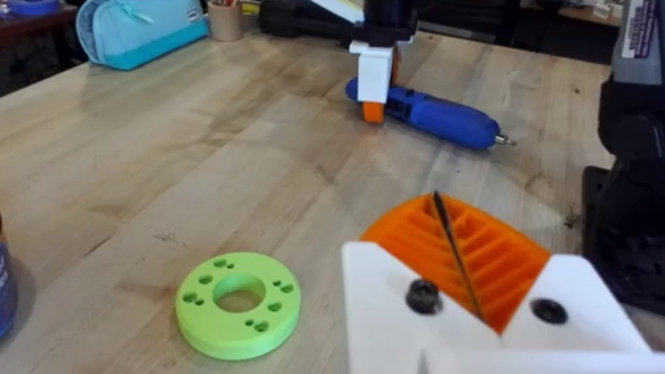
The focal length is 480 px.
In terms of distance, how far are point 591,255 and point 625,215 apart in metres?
0.043

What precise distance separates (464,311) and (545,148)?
1.729 ft

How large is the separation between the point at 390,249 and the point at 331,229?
315 mm

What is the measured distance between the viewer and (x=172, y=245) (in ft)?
1.312

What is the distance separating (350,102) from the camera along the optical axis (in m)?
0.628

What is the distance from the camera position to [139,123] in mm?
553

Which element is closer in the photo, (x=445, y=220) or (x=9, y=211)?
(x=445, y=220)

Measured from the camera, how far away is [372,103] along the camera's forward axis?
1.835 ft

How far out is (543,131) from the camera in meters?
0.598

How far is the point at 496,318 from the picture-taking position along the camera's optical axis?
97 millimetres

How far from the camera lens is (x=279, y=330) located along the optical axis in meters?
0.324

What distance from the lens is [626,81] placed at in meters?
0.353

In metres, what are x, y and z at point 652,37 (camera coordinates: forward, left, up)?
(0.333, -0.220, 0.103)

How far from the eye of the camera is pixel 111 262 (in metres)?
0.381

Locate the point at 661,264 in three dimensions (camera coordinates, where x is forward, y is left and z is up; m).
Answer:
(0.402, -0.272, -0.064)

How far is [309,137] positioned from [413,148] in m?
0.119

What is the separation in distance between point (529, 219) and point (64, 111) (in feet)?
1.754

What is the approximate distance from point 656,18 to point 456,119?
0.226m

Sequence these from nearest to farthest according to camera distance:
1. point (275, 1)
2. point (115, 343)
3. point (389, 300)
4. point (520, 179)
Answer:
point (389, 300) < point (115, 343) < point (520, 179) < point (275, 1)

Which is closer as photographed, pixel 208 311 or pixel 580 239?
pixel 208 311

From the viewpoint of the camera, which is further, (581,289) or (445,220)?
(445,220)

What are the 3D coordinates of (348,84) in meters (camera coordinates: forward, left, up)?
(0.609, -0.021, 0.132)

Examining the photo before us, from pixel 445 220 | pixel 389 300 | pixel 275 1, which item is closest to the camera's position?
pixel 389 300
